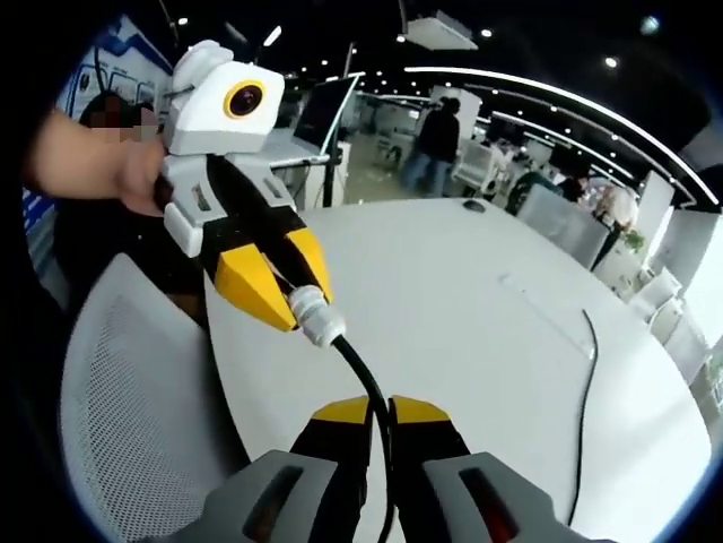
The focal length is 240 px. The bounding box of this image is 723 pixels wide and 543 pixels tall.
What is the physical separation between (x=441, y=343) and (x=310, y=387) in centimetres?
19.8

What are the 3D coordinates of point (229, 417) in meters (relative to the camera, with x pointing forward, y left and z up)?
(0.215, 0.171, -0.165)

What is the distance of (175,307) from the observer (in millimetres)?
259

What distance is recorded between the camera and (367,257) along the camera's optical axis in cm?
48.9

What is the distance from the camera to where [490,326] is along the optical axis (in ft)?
1.254

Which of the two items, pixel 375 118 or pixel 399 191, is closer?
pixel 399 191

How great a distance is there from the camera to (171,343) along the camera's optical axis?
0.219 m

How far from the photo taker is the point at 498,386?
0.286 metres

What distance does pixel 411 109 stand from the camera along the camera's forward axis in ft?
13.496

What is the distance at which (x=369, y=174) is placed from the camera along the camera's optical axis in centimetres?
374.5

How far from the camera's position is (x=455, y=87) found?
3.865 metres

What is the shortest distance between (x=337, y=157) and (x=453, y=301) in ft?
1.843

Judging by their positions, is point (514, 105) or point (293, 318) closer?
point (293, 318)

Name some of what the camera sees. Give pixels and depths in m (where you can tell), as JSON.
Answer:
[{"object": "background people", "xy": [435, 141], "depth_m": 2.659}, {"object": "cable gland", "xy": [315, 315]}]

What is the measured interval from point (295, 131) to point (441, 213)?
599mm

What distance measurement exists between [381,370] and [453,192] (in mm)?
3155

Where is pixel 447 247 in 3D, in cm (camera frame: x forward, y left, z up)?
(58.5, -19.3, 8.6)
